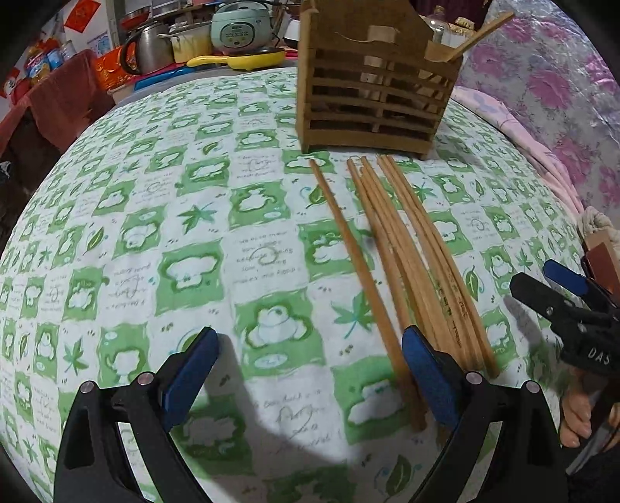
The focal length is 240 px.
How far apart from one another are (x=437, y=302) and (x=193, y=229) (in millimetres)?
166

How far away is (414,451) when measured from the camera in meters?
0.087

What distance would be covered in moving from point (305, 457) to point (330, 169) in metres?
0.205

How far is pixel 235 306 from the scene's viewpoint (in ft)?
0.406

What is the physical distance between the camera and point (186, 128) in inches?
8.97

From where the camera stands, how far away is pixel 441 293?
138 millimetres

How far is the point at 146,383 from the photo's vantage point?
61mm

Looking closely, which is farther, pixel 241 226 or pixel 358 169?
pixel 358 169

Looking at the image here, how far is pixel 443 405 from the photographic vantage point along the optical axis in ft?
0.218

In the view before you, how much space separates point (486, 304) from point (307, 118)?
0.208 metres

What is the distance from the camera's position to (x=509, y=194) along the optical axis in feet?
0.718

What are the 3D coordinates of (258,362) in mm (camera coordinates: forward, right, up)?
(110, -26, -49)

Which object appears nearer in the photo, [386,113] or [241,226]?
[241,226]

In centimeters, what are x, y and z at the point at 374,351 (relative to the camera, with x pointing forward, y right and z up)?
(11.8, 3.3, -4.6)

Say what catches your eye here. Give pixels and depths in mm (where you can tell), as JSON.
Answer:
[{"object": "slatted wooden utensil holder", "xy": [371, 89], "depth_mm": 159}, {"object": "green-and-white patterned tablecloth", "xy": [193, 239], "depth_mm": 144}, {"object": "kettle", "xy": [149, 47]}, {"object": "rice cooker", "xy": [242, 27]}, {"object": "yellow pan", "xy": [240, 60]}]

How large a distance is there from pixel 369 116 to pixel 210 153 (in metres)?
0.153

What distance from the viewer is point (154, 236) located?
142mm

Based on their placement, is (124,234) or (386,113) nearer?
(124,234)
